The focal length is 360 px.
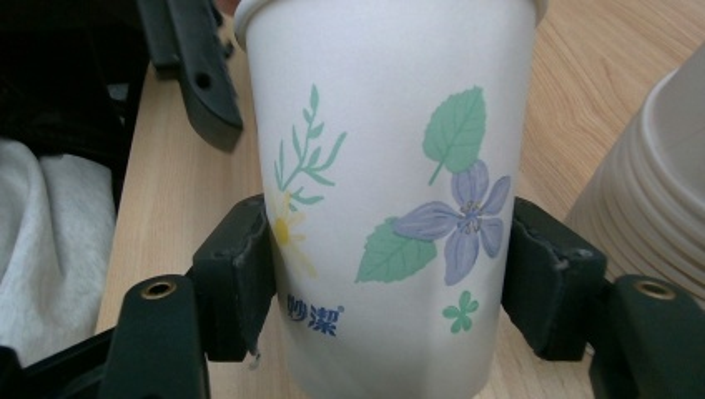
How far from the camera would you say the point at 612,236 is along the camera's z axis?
0.11 meters

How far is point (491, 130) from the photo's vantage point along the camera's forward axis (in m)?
0.07

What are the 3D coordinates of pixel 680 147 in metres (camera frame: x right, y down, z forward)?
(0.077, -0.012, 0.084)

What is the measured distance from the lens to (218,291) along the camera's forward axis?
67 mm

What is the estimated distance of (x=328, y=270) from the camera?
0.07 m

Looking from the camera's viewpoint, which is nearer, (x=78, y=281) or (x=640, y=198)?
(x=640, y=198)

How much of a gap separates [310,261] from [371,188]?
0.02 metres

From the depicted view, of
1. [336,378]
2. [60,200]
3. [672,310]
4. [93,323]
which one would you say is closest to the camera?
[672,310]

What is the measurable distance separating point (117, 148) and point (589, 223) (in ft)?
1.18

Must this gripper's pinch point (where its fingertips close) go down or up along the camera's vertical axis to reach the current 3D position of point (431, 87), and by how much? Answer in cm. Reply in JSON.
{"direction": "up", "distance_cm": 2.5}

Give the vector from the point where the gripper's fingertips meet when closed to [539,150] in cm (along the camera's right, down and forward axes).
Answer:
(10.5, -3.6, 10.6)

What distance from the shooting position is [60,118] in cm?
30.2

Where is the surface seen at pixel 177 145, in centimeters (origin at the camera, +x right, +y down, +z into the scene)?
(-13.1, -4.0, 26.9)

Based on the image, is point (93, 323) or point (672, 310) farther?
point (93, 323)

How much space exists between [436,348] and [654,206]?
6.9 centimetres

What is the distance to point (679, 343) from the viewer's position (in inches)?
1.99

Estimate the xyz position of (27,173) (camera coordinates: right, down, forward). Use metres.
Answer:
(-0.228, -0.018, 0.252)

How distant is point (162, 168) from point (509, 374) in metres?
0.25

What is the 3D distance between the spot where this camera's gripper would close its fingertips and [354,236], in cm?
4.5

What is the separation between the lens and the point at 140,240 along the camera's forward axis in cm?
22.6

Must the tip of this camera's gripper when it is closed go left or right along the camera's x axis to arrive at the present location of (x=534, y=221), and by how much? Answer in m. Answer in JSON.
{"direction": "right", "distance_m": 0.031}

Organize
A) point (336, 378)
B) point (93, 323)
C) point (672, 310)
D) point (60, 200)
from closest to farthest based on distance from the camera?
1. point (672, 310)
2. point (336, 378)
3. point (93, 323)
4. point (60, 200)

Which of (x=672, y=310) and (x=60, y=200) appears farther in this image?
(x=60, y=200)

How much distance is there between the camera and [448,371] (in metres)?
0.08

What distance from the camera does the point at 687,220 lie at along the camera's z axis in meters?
0.09

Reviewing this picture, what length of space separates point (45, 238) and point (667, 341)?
281 millimetres
